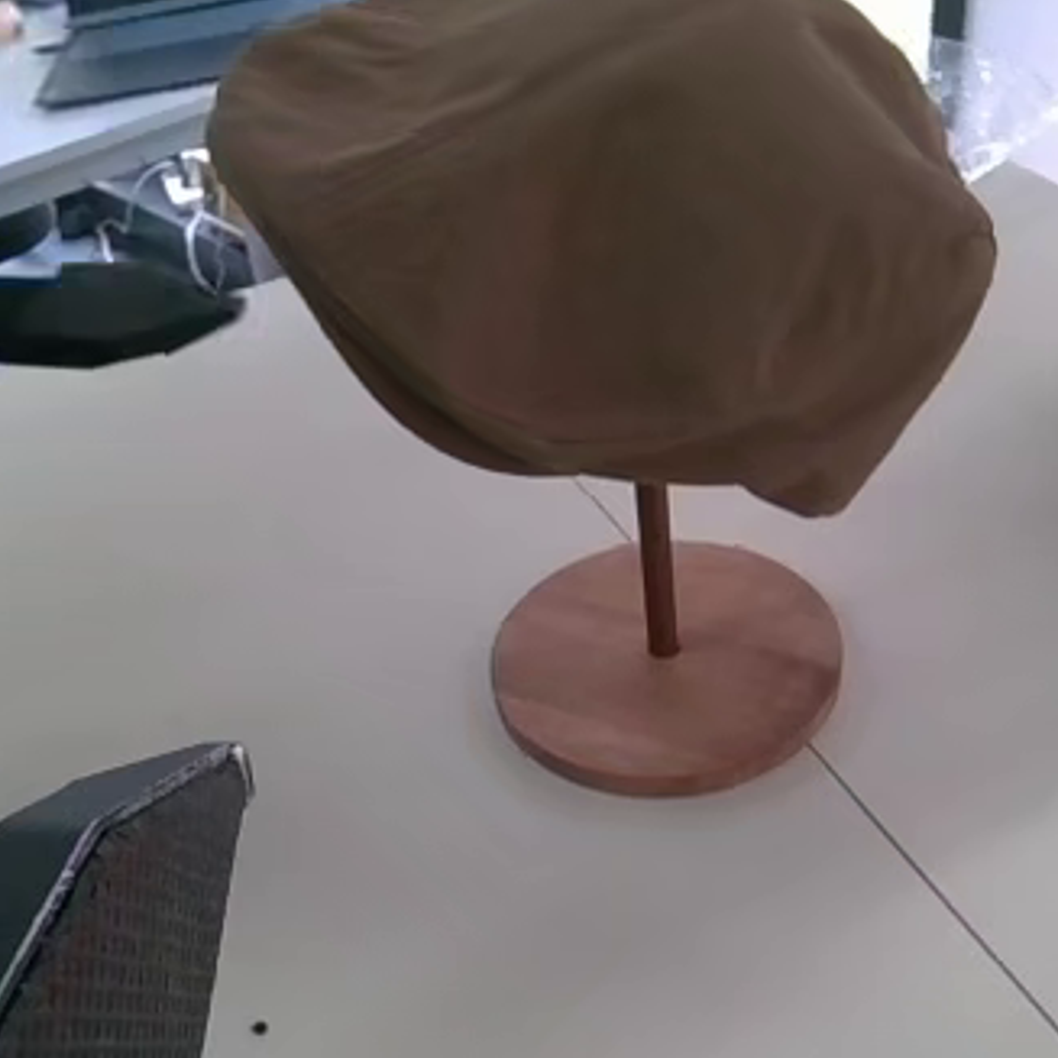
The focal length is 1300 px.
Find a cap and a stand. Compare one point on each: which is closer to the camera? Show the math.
Cap: at (606, 205), depth ≈ 32.2 cm
Stand: at (661, 668), depth ≈ 49.0 cm
Compare the depths: 32.2 < 49.0
Answer: cap
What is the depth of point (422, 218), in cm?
31.3
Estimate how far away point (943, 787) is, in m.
0.445
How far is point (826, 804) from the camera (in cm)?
44.6
